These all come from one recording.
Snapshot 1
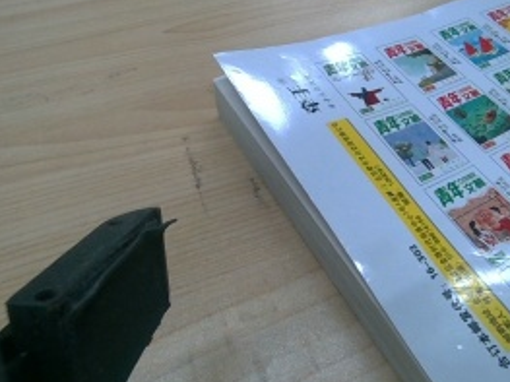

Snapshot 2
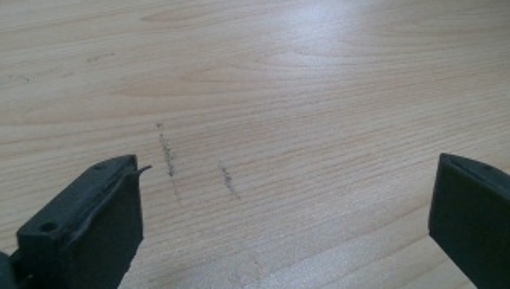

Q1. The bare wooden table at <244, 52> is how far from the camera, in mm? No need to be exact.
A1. 197 millimeters

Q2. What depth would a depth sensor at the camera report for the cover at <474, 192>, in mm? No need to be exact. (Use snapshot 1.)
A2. 139 millimeters

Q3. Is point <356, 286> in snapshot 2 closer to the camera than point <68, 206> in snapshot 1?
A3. Yes

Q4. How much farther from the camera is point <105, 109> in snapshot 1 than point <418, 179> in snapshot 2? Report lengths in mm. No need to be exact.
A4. 44 millimeters

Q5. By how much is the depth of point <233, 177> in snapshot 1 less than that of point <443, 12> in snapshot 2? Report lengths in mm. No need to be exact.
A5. 64 millimeters

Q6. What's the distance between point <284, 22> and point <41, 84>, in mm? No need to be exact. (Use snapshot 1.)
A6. 127 millimeters

